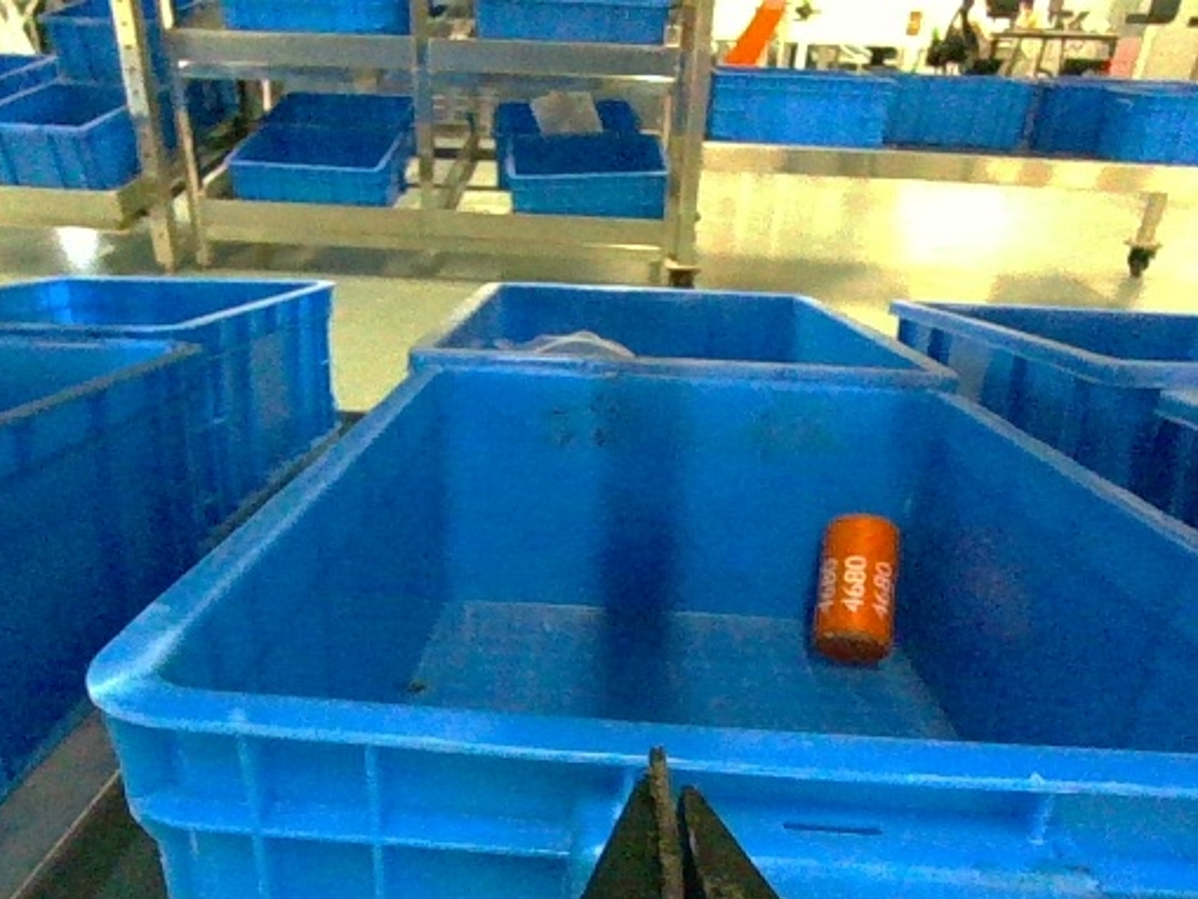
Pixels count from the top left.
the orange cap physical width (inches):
1.8
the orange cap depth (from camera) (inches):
21.8
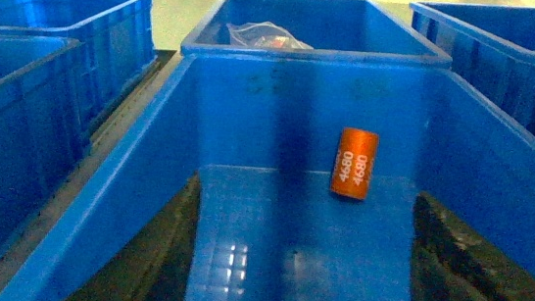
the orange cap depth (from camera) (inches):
18.0
